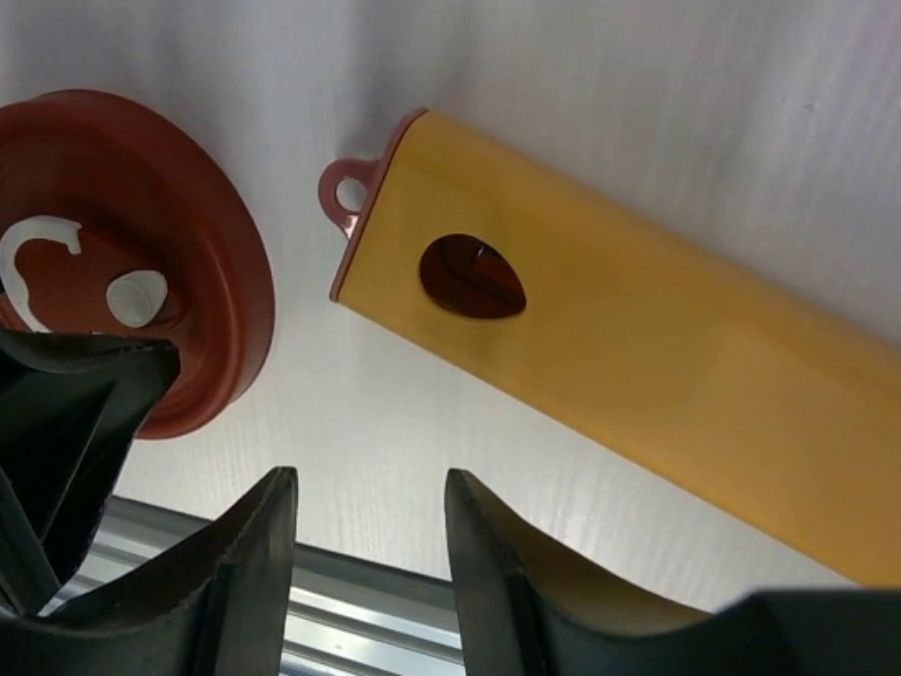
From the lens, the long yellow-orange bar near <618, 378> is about 15.2 cm away.
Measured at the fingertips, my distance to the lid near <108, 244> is 11.2 cm.
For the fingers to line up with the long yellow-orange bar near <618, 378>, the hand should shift 5.9 cm right.
